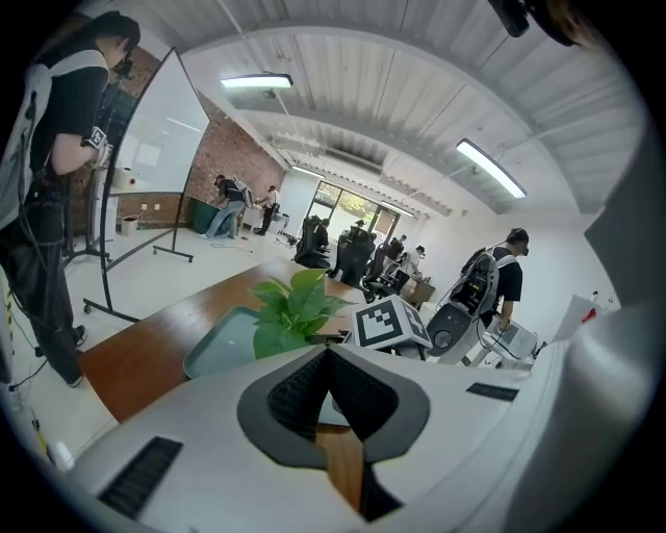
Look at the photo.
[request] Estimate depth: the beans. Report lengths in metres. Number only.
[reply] Can't see any beans
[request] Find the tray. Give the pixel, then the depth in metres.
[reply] (220, 346), 0.28 m
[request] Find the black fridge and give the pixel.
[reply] Not in the image
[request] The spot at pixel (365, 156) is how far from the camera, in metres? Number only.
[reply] 3.40
